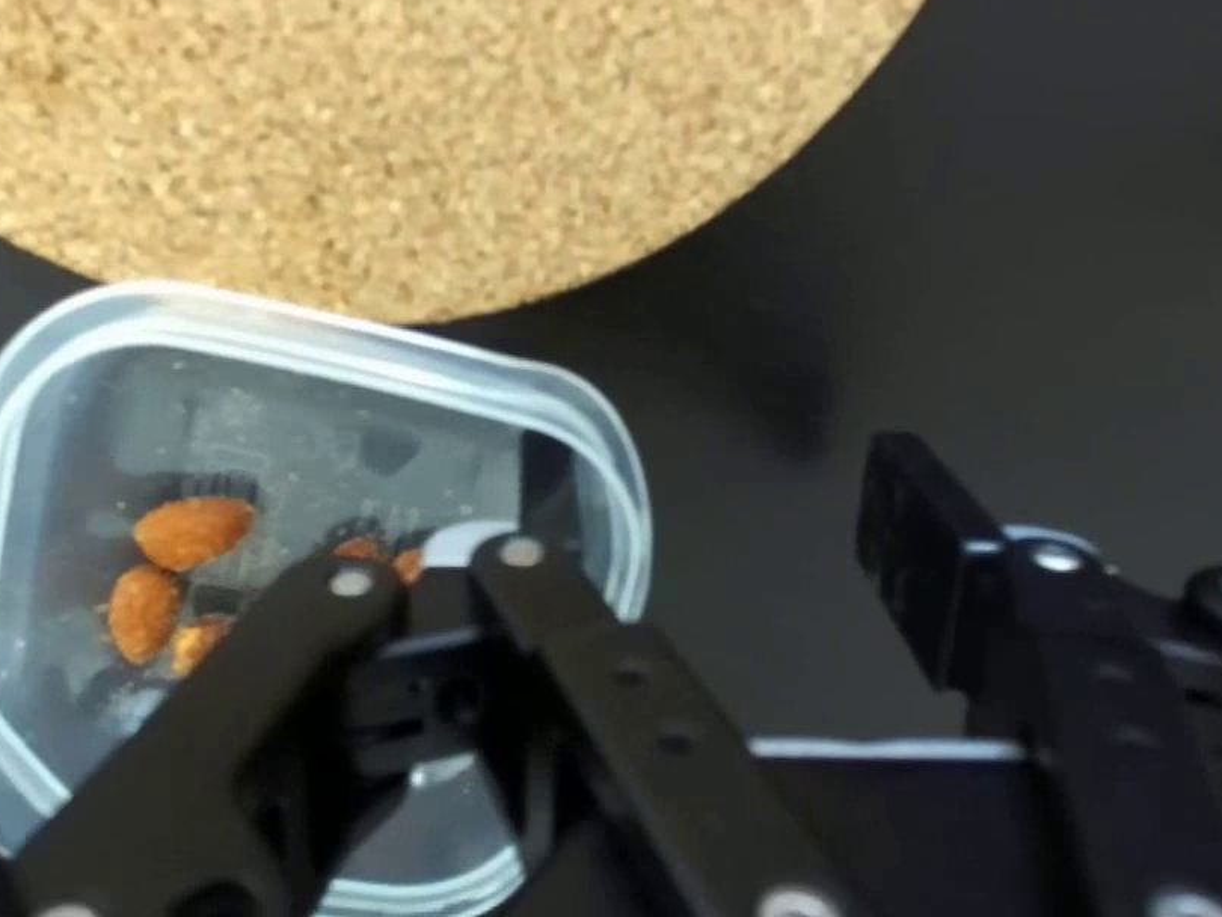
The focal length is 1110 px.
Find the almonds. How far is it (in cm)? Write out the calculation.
Position in the image: (192, 531)
Endpoints: (144, 554), (248, 502)
Apparent size = √((248 − 144)² + (554 − 502)²) = 116 px
Physical size ≈ 1.8 cm
Distance = focal length × physical size ÷ apparent size = 1110 × 1.8 ÷ 116 = 17.2 cm
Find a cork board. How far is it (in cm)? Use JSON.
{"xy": [328, 73], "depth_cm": 15.5}
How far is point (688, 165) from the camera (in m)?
0.162
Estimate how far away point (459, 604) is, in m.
0.124
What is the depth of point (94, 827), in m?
0.084
